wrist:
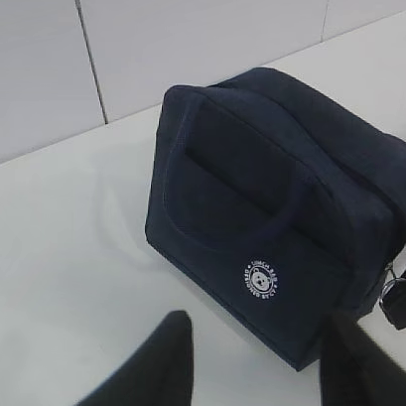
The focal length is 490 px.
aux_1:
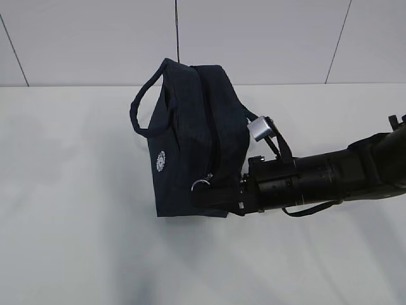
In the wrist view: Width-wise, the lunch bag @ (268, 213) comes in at 9 inches.
